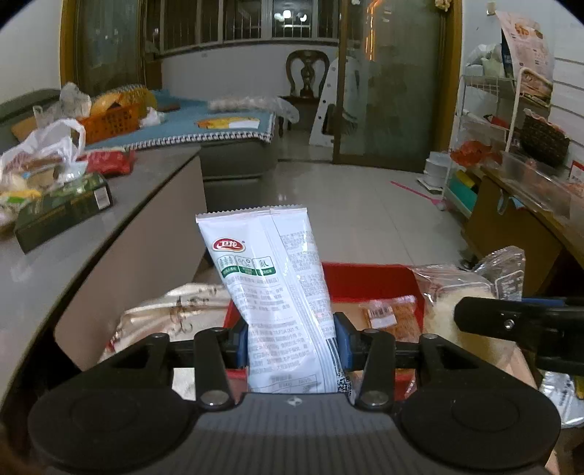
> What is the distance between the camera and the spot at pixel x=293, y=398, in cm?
Around 6.1 cm
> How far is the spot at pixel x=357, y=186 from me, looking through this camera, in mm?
Around 1461 mm
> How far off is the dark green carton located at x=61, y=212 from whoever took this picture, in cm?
Around 30.1 cm
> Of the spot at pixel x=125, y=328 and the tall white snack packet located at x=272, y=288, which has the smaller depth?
The tall white snack packet located at x=272, y=288
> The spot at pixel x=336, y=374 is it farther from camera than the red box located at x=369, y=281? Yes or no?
No
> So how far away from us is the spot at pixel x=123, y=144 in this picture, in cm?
Around 71.1 cm
